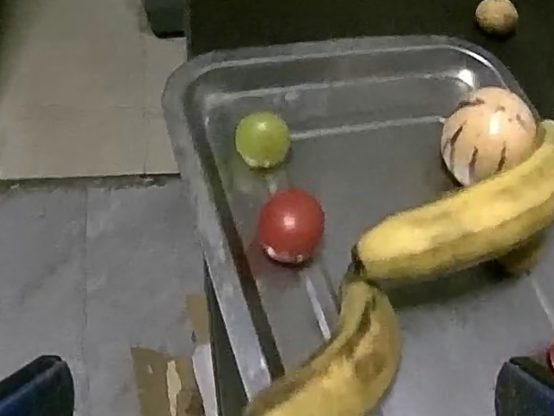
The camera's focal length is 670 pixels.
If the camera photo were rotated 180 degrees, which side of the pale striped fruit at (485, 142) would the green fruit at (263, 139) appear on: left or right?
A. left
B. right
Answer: B
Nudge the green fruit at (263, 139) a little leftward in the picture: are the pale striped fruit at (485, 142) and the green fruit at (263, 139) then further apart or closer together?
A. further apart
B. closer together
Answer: A
